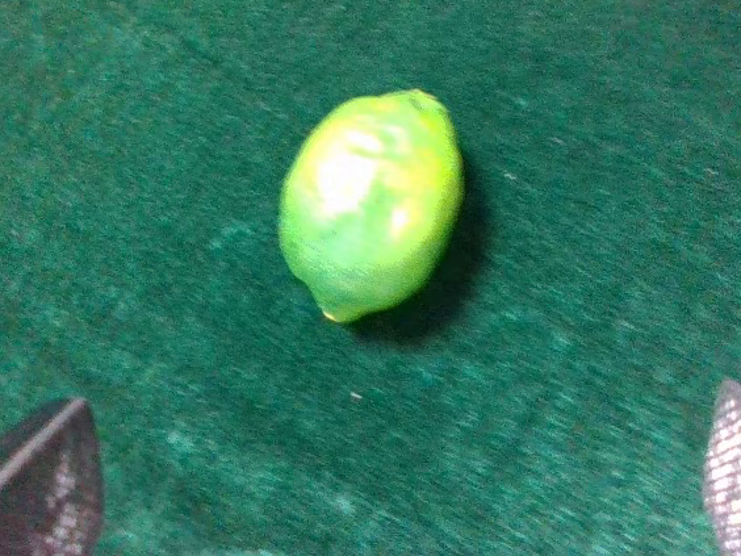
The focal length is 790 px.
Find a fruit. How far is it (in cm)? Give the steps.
Pixel: (373, 182)
Edges: (356, 98), (386, 308)
Span in pixels = √((386 − 356)² + (308 − 98)²) = 212 px
Physical span ≈ 7.5 cm
Distance from the camera = focal length × physical span / span in pixels = 790 × 7.5 / 212 = 27.9 cm
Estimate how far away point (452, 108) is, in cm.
33.0
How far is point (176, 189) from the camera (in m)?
0.340
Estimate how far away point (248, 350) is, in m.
0.329
